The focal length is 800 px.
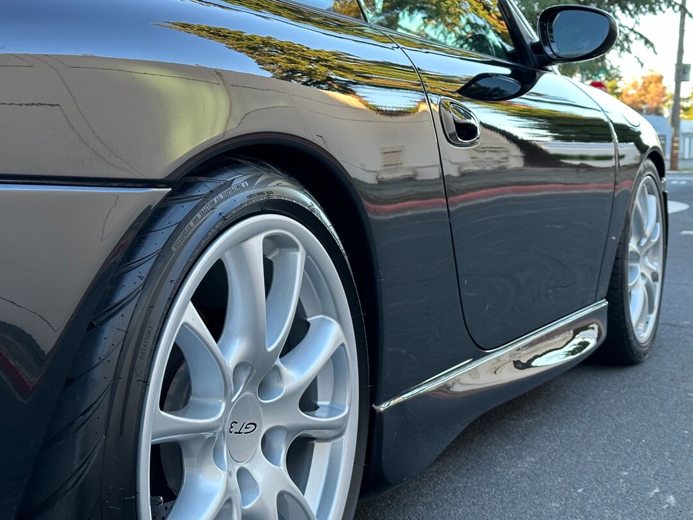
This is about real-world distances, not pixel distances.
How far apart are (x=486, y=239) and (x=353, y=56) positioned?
2.00ft

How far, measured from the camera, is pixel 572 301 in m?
2.66

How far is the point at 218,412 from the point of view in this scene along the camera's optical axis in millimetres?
1266

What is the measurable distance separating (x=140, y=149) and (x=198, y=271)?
0.20 metres

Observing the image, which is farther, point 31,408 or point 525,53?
point 525,53

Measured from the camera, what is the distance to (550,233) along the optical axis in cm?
236

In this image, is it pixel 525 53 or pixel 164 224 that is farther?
pixel 525 53

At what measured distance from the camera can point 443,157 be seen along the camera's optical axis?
70.9 inches

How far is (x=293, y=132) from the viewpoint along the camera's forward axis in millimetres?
1368

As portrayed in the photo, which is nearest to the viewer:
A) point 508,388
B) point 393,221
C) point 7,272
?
point 7,272

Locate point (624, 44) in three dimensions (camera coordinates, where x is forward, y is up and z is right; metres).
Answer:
(17.27, 4.68, 6.04)

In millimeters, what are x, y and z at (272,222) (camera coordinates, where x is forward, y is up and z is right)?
(1349, 63, -125)

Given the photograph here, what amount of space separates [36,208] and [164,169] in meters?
0.20

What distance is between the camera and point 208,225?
1211 mm

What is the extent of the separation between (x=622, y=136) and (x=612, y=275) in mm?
529

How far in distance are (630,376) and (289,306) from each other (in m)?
2.23

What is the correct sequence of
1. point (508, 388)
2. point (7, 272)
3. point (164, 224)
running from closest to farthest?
point (7, 272), point (164, 224), point (508, 388)

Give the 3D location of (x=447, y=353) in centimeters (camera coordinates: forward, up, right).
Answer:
(190, -22, 24)

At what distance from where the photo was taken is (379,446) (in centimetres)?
170

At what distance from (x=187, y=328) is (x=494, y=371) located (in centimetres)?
114

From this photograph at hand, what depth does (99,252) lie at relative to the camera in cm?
106

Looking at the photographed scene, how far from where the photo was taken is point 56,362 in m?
1.03
